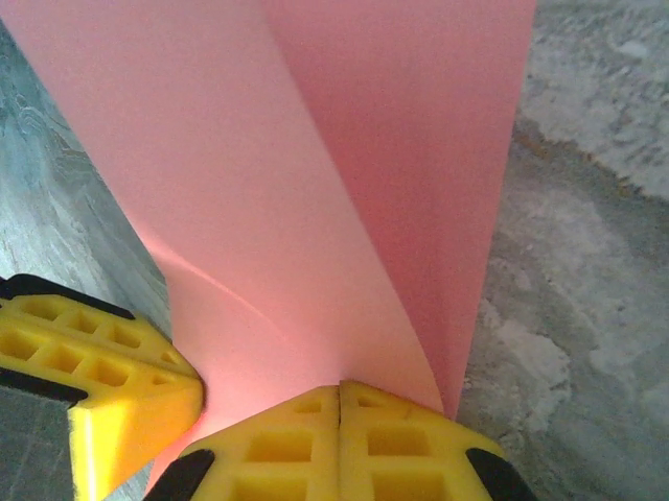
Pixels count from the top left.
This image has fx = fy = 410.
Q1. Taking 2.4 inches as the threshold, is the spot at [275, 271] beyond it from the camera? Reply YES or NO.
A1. YES

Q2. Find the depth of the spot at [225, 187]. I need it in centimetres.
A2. Its depth is about 10.6 centimetres.

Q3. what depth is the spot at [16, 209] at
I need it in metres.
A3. 0.237 metres.

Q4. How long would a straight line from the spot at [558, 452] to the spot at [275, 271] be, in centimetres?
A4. ~6.8 centimetres

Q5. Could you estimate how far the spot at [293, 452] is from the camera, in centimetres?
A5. Approximately 7.2 centimetres.

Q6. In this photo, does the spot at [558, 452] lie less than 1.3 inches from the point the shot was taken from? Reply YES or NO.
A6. NO

